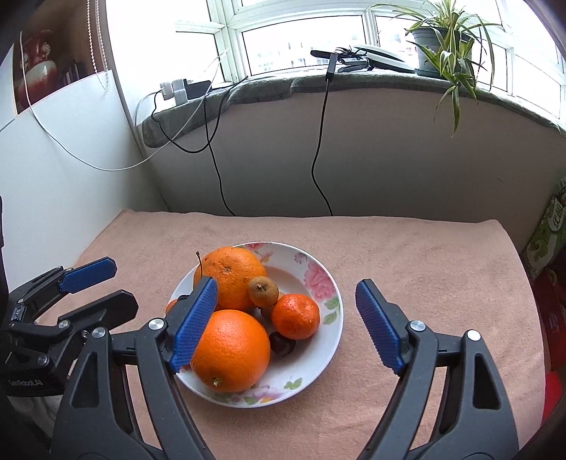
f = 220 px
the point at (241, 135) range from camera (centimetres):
40.2
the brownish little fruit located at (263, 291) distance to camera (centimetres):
17.0
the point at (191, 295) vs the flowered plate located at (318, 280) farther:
flowered plate located at (318, 280)
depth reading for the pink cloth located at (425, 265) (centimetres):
21.6
